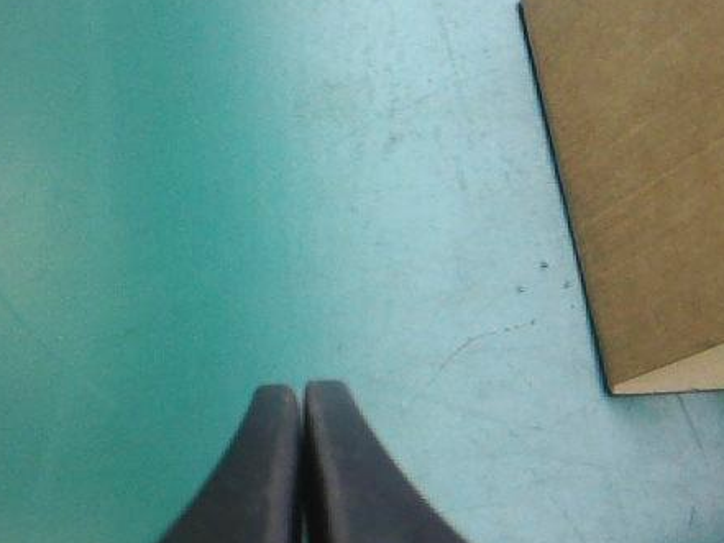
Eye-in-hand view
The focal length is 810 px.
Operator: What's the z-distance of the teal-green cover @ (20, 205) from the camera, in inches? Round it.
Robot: 12 in
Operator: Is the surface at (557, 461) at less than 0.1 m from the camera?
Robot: nope
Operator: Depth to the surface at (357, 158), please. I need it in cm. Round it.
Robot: 33 cm
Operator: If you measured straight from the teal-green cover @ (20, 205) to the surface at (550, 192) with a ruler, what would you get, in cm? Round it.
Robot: 21 cm
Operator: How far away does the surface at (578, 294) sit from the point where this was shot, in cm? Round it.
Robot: 30 cm
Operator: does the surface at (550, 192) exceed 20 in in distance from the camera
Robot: nope
